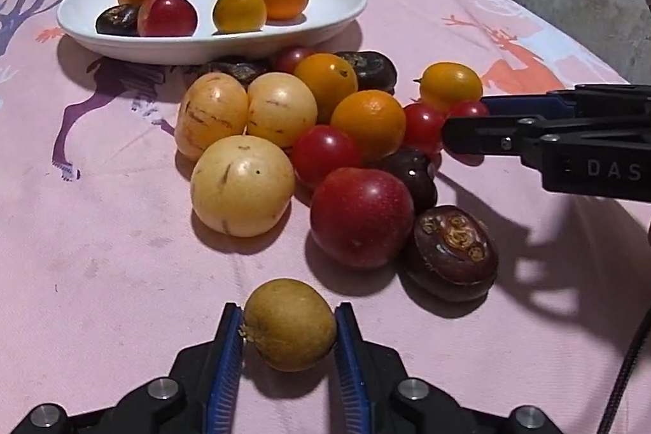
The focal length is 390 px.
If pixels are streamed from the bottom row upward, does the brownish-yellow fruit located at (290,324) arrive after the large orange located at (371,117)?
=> no
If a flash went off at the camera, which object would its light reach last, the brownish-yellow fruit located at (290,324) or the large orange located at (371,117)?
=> the large orange
